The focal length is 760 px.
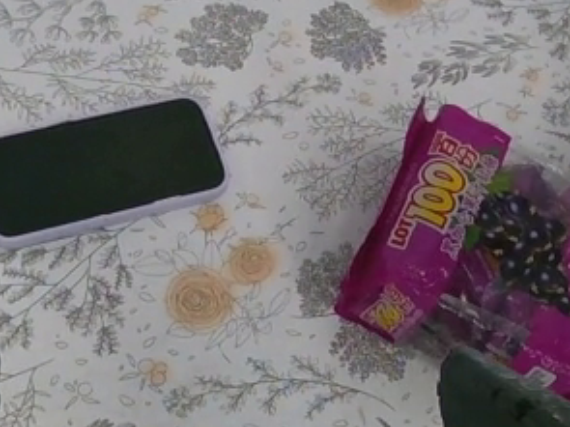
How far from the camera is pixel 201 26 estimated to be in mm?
542

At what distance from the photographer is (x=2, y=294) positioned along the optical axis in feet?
1.40

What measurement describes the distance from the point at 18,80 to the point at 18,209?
0.341 ft

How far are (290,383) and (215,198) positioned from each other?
12.6 cm

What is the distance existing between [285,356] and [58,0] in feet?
0.97

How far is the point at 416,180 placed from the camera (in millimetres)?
434

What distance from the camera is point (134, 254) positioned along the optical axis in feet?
1.48

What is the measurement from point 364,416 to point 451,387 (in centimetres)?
30.3

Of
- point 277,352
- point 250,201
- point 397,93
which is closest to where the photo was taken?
point 277,352

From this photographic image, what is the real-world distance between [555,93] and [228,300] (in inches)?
11.58

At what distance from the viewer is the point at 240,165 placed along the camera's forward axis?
0.49 m

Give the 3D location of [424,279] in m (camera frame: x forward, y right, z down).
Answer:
(0.396, 0.071, 0.034)

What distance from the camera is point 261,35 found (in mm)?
547

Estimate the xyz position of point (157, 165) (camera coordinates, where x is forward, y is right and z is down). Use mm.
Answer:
(471, -80, -30)

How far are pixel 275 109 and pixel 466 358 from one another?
39.8 cm

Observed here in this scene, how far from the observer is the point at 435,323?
16.35 inches

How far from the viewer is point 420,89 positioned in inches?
21.63

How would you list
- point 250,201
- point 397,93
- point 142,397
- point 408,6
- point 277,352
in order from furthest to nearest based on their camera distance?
point 408,6, point 397,93, point 250,201, point 277,352, point 142,397

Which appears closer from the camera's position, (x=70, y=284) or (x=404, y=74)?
(x=70, y=284)

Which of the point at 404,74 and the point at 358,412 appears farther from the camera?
the point at 404,74

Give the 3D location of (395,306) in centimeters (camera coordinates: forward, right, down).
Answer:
(41.1, 5.9, 5.0)

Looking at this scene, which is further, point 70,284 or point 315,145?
point 315,145

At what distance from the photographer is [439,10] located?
1.929ft
